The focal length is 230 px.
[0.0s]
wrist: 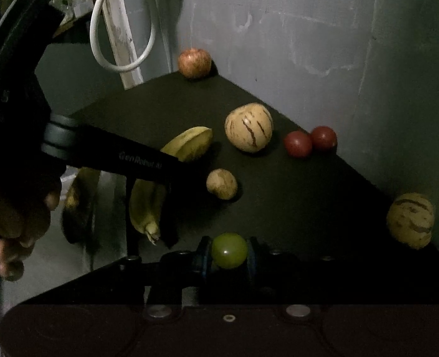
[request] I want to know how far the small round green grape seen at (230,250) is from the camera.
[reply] ~13.3 cm
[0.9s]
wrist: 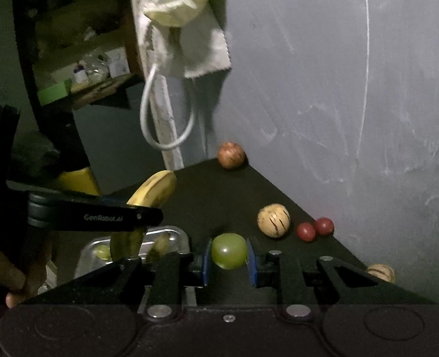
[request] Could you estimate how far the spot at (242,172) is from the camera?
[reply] ~55.5 cm
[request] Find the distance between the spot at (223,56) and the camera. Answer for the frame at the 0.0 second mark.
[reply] ~38.7 cm
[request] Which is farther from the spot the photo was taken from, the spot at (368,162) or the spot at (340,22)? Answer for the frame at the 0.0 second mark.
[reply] the spot at (368,162)
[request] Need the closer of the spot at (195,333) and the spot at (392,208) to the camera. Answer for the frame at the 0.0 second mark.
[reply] the spot at (195,333)
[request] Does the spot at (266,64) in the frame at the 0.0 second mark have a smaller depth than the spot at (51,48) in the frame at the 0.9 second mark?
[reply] yep
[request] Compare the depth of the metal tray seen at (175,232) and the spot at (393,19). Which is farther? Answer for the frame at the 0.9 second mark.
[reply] the metal tray seen at (175,232)
